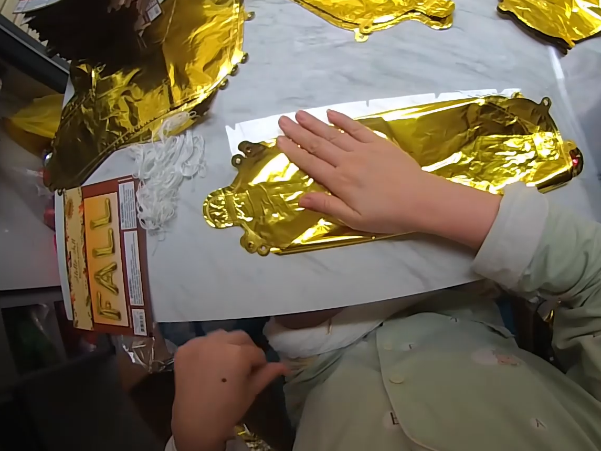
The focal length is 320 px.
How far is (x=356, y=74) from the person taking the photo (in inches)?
13.37

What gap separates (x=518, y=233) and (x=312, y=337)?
31.8 centimetres

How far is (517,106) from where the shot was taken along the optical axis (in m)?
0.301

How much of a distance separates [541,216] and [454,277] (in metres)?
0.114

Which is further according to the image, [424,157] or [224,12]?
[224,12]

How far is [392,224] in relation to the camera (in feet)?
0.969

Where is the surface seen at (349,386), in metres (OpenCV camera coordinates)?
(0.045, 0.174, 0.315)

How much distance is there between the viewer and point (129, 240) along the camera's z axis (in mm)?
367

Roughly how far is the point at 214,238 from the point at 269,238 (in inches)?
2.59

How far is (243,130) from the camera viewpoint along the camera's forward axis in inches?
14.10

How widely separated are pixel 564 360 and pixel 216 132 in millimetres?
501

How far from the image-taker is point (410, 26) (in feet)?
1.086

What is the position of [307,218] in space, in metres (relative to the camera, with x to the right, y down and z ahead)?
(0.007, -0.008, 0.340)

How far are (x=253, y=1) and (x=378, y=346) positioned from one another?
0.487 metres

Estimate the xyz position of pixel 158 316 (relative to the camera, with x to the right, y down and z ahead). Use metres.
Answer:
(-0.187, 0.116, 0.376)

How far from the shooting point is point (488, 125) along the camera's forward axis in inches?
12.06

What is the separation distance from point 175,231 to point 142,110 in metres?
0.178

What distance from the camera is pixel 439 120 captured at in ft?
1.025

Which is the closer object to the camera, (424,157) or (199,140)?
(424,157)

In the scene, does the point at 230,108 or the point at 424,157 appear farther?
the point at 230,108

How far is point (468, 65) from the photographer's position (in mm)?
317
